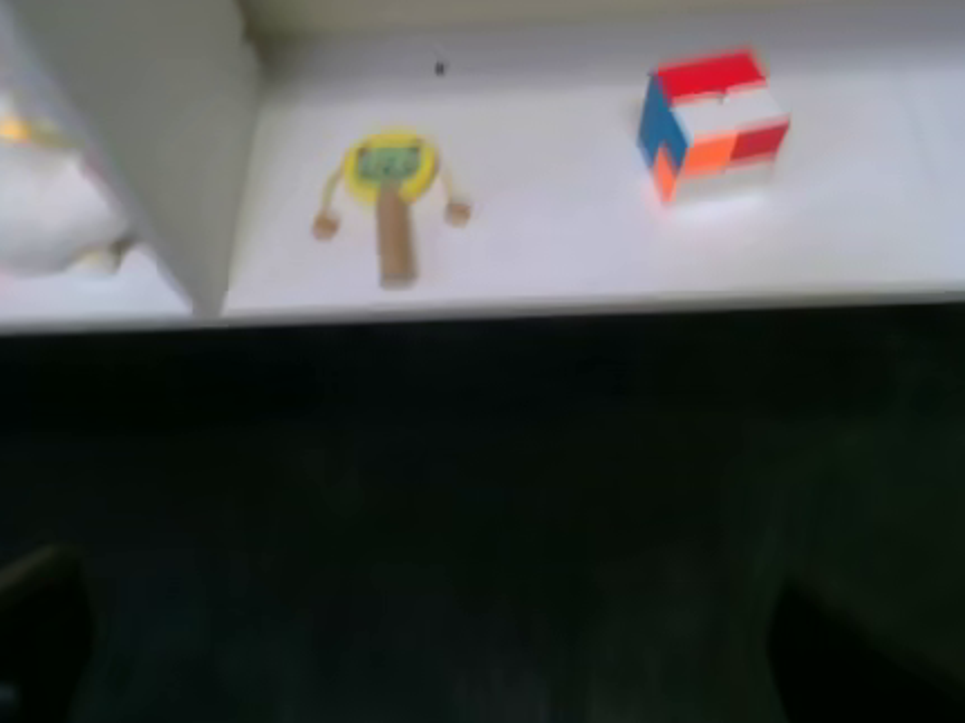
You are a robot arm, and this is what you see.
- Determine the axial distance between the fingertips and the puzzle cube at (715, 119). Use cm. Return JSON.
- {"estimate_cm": 27.7}
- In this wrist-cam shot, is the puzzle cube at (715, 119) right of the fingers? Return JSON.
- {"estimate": true}
